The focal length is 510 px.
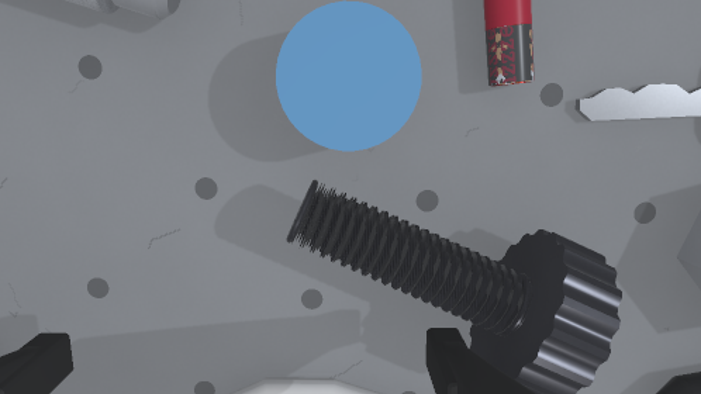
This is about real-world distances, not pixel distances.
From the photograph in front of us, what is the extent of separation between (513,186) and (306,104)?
0.06 m

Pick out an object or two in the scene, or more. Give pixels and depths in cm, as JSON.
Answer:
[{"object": "cylinder", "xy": [348, 75], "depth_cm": 10.4}, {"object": "bolt", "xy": [522, 311], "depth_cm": 11.0}, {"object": "battery", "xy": [507, 16], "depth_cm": 11.5}]

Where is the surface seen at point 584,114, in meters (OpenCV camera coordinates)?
(0.058, -0.020, 0.127)

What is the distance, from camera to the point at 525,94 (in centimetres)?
12.8

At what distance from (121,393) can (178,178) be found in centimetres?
6.4

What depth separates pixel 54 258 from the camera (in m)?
0.13

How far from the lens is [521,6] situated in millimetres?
115

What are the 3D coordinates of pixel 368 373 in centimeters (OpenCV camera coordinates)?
(0.5, 4.9, 14.1)

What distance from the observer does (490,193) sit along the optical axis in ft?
0.44

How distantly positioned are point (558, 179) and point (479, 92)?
31 mm

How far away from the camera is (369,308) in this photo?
0.14 m

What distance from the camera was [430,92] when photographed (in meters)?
0.13

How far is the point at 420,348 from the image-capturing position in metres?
0.14

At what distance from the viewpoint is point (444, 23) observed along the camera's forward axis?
0.409ft
